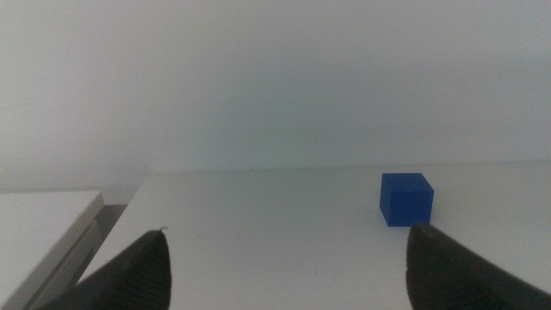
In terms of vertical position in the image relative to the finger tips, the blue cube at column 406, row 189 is further up.
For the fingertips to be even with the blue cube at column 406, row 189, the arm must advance 12.5 inches.
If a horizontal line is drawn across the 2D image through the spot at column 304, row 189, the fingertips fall below it.
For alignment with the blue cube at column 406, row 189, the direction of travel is right.
